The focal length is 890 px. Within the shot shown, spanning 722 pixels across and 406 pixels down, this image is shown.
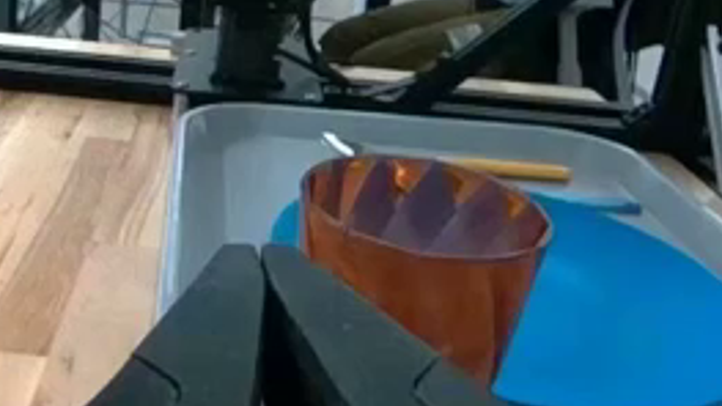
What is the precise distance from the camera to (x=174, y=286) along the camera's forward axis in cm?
43.6

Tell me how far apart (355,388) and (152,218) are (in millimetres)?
499

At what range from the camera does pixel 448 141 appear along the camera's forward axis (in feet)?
2.412

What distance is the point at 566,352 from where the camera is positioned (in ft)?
1.568

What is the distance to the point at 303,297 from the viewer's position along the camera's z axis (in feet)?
0.296

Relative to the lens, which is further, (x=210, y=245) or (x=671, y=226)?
(x=671, y=226)

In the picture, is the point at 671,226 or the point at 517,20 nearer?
the point at 671,226

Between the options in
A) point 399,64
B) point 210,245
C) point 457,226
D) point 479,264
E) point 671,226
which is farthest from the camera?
point 399,64

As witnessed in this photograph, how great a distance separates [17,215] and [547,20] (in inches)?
18.37

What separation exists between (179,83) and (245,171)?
137 millimetres

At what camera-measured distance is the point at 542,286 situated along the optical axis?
54.1 cm

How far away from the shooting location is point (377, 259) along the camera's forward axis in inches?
12.31

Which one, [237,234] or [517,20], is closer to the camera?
[237,234]

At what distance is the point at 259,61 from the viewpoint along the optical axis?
29.23 inches

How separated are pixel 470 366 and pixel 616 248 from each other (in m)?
0.270

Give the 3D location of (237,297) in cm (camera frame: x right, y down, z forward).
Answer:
(-1.2, 0.9, 8.8)

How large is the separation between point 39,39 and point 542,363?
0.594m

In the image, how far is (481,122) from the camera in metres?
0.746

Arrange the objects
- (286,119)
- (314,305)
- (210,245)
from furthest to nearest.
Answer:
(286,119), (210,245), (314,305)

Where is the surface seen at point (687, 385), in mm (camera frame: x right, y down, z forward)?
(148, 84, 459)

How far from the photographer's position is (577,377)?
460mm

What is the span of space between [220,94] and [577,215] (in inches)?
11.44

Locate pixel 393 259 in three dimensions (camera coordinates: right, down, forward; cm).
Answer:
(1.0, 1.9, 31.1)
